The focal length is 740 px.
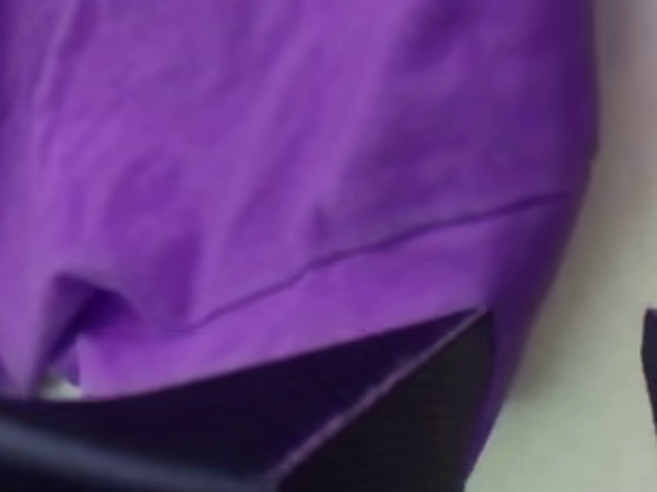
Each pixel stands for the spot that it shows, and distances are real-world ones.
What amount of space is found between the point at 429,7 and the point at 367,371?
0.072 m

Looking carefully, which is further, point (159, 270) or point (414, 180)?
point (159, 270)

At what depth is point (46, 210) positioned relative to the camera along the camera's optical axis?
20.8 cm

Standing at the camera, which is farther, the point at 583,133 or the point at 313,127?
the point at 313,127

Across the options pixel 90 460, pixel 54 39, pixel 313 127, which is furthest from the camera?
pixel 54 39

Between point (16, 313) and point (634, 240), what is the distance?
0.192 meters

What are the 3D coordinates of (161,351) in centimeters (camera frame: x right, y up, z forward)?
(-4.5, -2.8, 19.1)

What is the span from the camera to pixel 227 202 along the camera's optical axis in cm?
16.7

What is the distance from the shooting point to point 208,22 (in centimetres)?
16.4

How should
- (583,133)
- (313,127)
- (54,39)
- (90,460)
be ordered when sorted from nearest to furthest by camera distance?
(90,460), (583,133), (313,127), (54,39)

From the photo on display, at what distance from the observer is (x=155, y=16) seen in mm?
175

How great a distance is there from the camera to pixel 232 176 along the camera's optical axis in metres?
0.165

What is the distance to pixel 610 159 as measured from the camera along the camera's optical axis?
13.1 cm

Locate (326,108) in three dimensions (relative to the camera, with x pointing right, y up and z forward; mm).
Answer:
(-1, 27, 143)

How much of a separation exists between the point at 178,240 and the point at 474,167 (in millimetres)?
82

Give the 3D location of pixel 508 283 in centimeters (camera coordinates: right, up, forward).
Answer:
(3.2, -0.7, 13.1)

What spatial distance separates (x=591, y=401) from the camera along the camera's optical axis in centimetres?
15.3

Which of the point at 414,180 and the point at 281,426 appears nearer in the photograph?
the point at 281,426

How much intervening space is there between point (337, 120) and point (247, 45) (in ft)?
0.105

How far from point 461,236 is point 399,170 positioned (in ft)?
0.055

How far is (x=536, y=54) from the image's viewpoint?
117 millimetres

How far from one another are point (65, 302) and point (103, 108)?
0.060 m

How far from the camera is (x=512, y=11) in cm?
11.7
